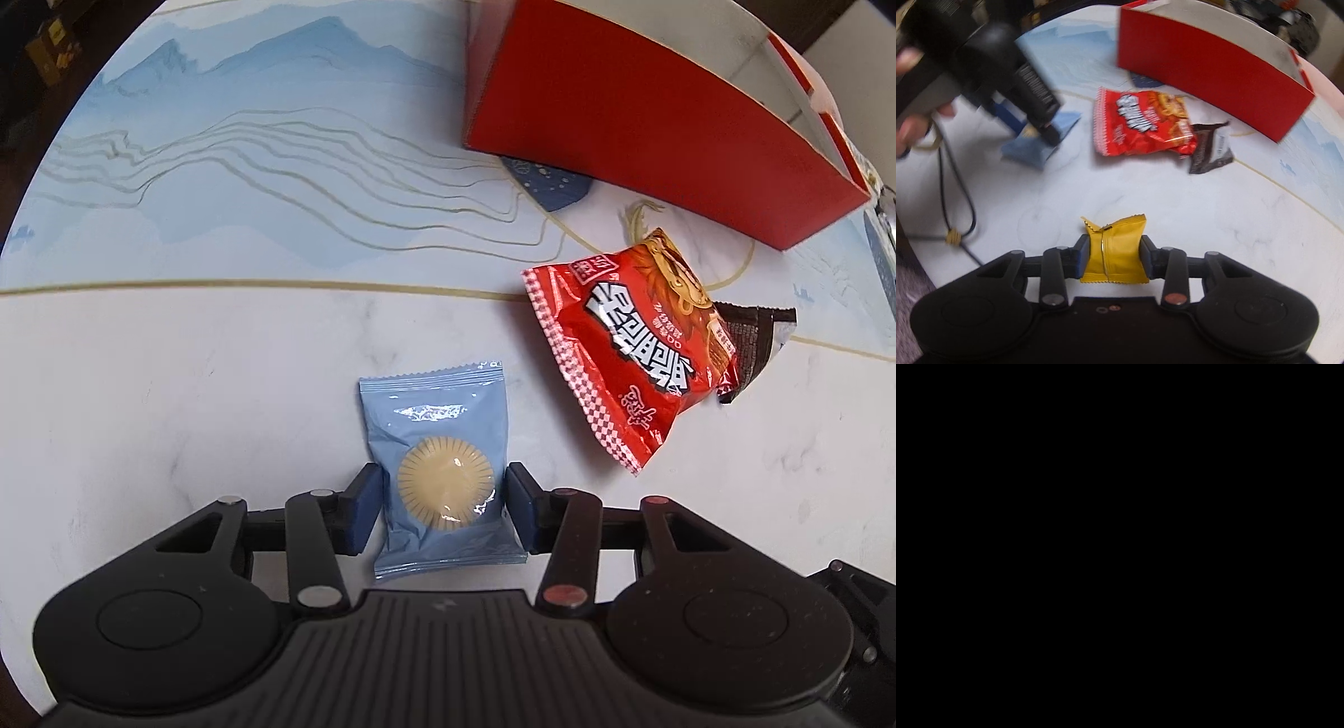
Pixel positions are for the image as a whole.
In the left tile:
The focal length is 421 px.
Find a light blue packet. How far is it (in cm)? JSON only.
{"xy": [439, 476], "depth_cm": 14.4}
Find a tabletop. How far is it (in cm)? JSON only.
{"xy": [167, 404], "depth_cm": 15.7}
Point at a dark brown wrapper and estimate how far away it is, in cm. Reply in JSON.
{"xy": [751, 348], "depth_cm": 18.3}
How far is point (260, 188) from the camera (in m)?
0.186
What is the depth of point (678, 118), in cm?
15.7
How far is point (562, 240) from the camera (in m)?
0.209
